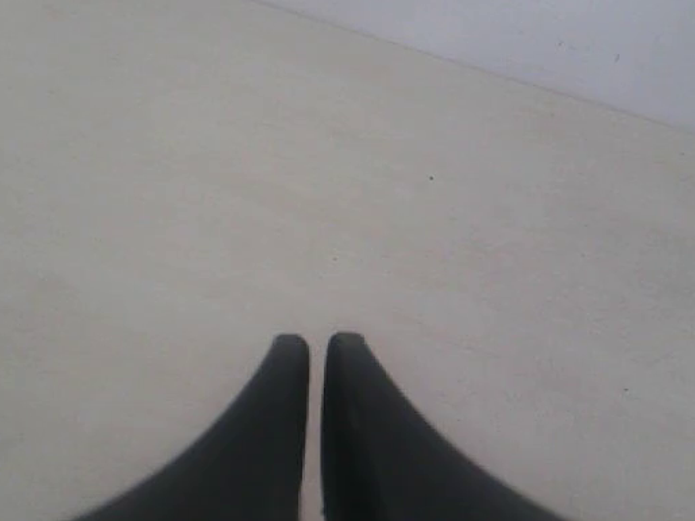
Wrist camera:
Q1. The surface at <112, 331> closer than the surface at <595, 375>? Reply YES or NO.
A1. YES

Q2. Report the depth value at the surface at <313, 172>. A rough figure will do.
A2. 454mm

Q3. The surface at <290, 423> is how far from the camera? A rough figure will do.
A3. 84mm

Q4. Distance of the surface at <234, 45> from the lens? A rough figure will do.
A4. 574mm

